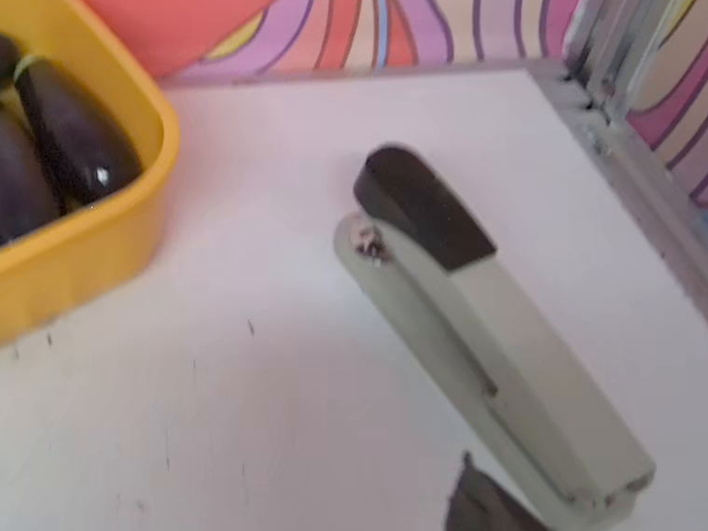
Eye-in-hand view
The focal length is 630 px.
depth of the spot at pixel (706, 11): 40cm
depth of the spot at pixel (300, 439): 28cm
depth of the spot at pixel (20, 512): 23cm
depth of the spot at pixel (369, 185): 30cm
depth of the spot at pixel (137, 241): 27cm
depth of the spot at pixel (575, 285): 35cm
